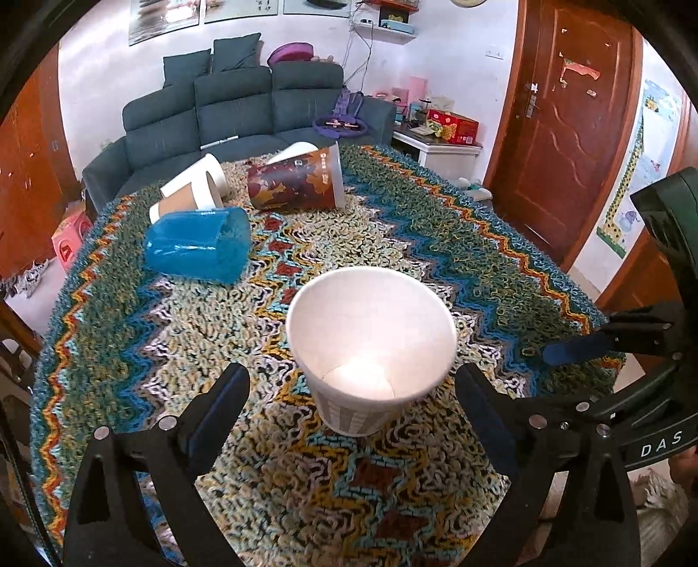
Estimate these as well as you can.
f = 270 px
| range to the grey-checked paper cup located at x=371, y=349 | 0.141 meters |
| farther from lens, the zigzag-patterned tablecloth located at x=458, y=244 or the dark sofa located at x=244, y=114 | the dark sofa |
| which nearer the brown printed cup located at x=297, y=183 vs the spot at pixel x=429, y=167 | the brown printed cup located at x=297, y=183 |
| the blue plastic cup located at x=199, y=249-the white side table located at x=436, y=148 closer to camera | the blue plastic cup |
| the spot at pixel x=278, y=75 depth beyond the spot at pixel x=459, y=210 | 1.070 meters |
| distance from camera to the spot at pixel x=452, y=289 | 0.249 meters |
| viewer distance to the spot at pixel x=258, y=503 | 0.113 meters |
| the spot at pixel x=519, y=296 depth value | 0.246 meters |
